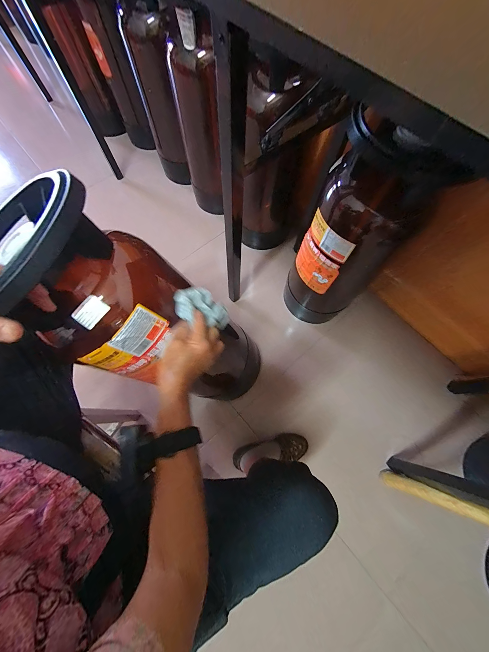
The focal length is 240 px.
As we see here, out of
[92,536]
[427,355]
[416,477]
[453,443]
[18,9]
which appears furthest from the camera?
[18,9]

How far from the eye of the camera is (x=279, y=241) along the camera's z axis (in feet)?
3.152

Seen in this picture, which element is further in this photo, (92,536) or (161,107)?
(161,107)

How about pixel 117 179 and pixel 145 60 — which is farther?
pixel 117 179

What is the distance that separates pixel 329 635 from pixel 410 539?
421mm

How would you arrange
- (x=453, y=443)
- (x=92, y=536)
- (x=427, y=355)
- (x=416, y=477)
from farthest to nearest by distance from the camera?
(x=427, y=355) → (x=453, y=443) → (x=416, y=477) → (x=92, y=536)

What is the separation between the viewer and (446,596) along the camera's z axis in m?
0.661

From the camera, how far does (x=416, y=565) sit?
2.477 ft

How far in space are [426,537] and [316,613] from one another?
43.9cm

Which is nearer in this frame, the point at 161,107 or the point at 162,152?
the point at 161,107

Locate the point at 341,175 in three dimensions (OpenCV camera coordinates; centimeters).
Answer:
(19.6, -30.4, 47.7)

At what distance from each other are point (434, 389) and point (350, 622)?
0.691 metres

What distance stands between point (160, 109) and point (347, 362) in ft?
3.866

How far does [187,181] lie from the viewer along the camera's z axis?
1083 mm

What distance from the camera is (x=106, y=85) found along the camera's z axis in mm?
962

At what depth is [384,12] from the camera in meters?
0.339

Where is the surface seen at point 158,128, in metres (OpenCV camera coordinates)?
(-0.350, -0.805, 0.966)

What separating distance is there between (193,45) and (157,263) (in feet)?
1.979

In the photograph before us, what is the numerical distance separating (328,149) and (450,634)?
4.440 ft

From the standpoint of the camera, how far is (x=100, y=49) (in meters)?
0.838

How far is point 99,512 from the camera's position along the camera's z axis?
27.5 centimetres

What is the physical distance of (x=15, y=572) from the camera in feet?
0.583

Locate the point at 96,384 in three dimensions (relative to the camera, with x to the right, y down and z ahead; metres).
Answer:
(-0.484, 0.192, 0.773)
